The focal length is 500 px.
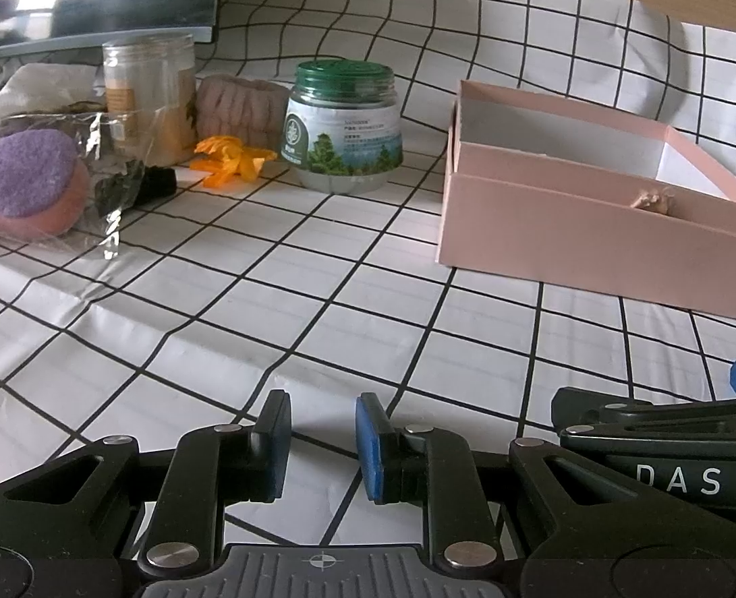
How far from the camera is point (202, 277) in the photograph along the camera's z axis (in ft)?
0.82

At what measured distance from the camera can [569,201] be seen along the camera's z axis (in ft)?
0.79

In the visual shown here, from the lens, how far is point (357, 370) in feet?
0.67

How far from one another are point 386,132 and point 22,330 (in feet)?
0.82

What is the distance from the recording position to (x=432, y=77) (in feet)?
1.45

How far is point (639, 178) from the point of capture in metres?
0.23

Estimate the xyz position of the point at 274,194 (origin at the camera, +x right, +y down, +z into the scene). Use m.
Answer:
(-0.063, -0.072, 0.339)

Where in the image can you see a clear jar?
(148,92)

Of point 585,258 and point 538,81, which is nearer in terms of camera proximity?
point 585,258

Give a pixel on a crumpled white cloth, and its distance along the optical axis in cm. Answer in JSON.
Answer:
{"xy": [40, 88], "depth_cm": 37.9}

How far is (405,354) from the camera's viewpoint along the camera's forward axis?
0.704 feet

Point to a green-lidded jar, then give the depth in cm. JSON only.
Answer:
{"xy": [343, 129], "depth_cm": 31.4}

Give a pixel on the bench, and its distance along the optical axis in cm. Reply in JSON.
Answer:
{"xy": [252, 280], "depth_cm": 25.0}

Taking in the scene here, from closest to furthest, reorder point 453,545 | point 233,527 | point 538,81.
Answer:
point 453,545 < point 233,527 < point 538,81

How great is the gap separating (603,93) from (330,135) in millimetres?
282

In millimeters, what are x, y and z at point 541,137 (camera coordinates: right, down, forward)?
(152, -137, 405)

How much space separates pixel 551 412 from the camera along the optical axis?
0.590ft

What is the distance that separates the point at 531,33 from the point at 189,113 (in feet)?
1.06

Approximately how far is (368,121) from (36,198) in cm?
21.3

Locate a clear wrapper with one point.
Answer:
[104, 220]

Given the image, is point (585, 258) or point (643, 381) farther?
point (585, 258)

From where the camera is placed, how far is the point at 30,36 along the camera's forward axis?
461 millimetres
